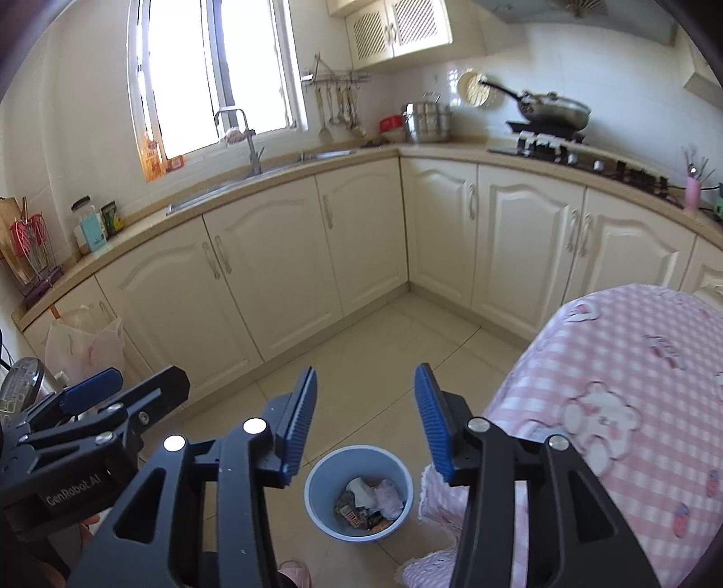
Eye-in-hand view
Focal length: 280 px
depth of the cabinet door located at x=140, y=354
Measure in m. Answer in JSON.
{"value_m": 0.754}
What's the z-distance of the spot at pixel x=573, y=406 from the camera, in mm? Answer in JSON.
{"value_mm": 164}
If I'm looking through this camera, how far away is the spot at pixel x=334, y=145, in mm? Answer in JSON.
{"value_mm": 1483}
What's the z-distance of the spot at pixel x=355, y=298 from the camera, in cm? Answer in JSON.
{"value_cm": 132.2}
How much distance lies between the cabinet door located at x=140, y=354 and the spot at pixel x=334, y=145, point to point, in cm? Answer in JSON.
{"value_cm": 148.7}
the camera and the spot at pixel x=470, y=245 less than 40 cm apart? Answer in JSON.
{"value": false}
